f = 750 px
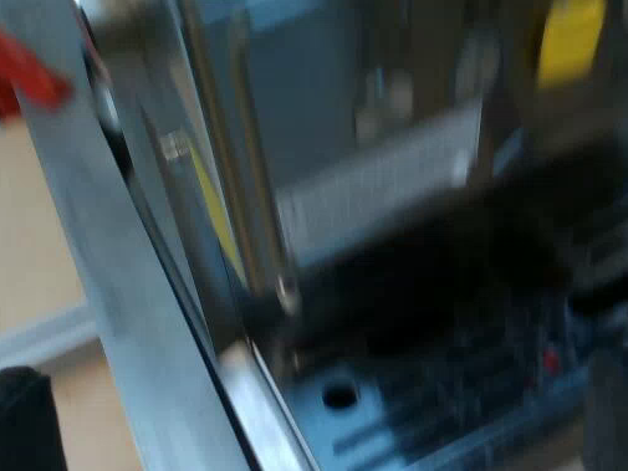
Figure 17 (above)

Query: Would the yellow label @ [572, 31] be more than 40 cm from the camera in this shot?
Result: No.
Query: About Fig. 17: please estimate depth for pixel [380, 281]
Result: 44.6 cm.
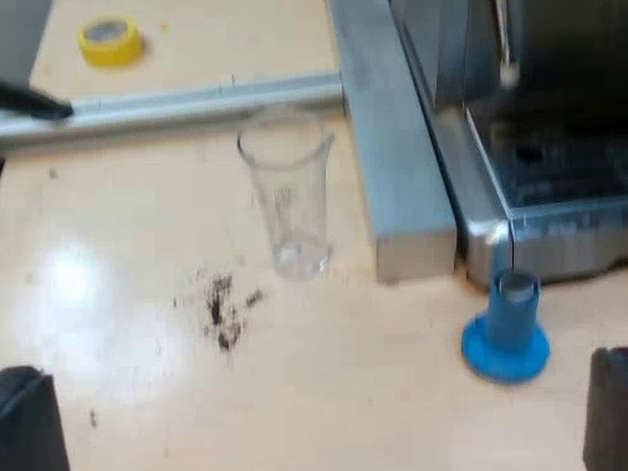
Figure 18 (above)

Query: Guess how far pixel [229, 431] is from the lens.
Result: 43.8 cm.
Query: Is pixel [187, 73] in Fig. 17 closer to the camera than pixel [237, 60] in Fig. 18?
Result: Yes.
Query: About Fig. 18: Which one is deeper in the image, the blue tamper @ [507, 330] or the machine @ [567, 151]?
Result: The machine.
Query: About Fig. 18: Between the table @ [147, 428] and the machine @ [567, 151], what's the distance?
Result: 31.5 cm.
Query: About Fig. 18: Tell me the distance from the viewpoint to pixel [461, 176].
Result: 48.9 cm.
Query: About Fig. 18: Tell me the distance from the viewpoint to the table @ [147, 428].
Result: 44.4 cm.
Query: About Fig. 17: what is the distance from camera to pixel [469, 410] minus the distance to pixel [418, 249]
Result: -6.8 cm.
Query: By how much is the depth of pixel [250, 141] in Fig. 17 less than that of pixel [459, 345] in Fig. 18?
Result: 27.0 cm.
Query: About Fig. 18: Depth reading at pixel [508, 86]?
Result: 52.4 cm.
